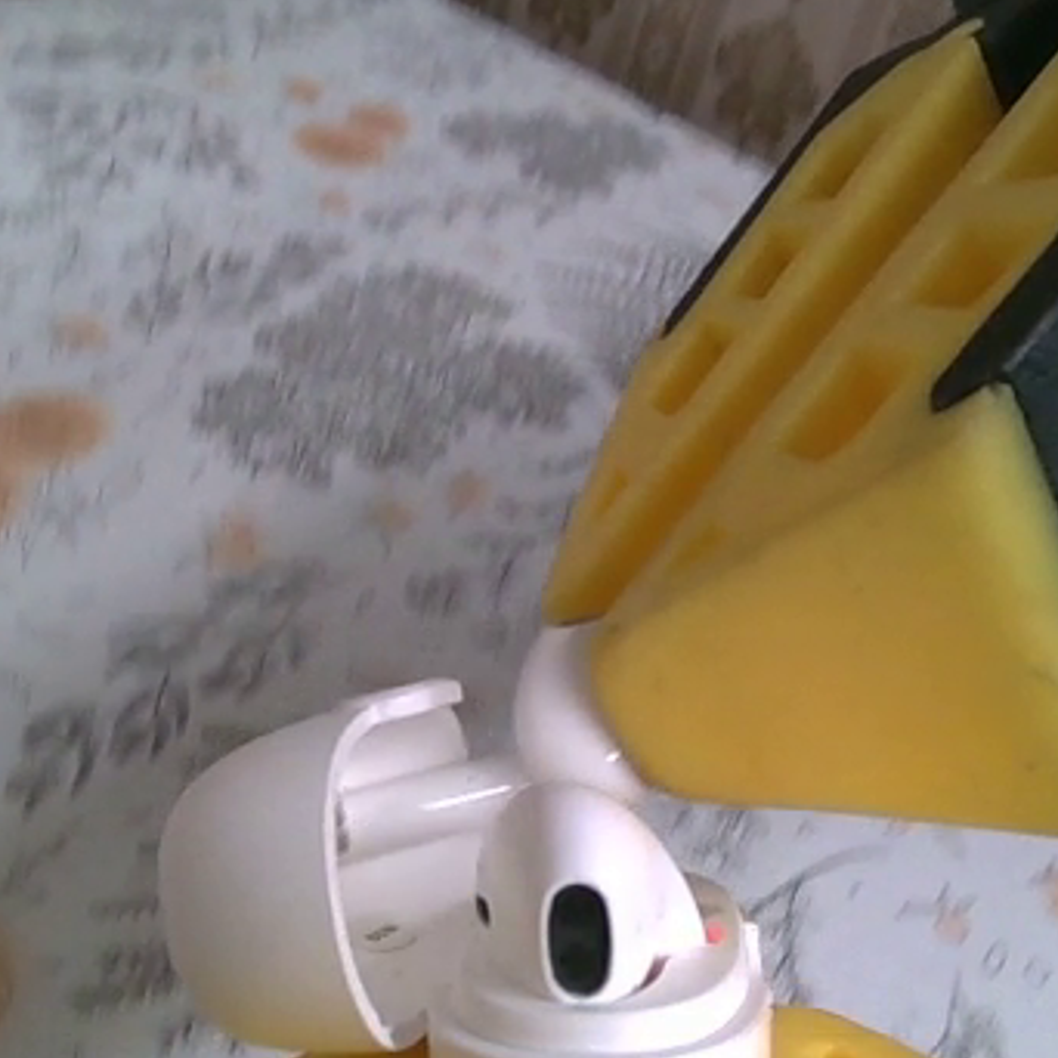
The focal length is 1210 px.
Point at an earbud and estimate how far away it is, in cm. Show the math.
Pixel: (583, 898)
Edge pixels: (507, 805), (634, 992)
Span in pixels = √((634 − 507)² + (992 − 805)²) = 226 px
Real span ≈ 1.3 cm
Depth = focal length × real span ÷ span in pixels = 1210 × 1.3 ÷ 226 = 7.0 cm
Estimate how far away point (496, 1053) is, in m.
0.065
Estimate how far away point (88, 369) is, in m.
0.360
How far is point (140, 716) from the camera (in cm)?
27.3
